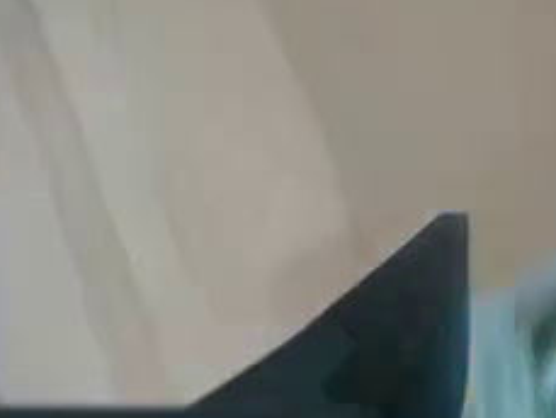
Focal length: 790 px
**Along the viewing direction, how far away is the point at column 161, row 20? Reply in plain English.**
It's about 29.7cm away.

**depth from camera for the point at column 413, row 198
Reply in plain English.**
Its depth is about 24.0cm.

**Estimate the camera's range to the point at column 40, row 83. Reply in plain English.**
The point at column 40, row 83 sits about 33.2cm away.

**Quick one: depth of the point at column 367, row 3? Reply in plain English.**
Roughly 24.8cm from the viewpoint.

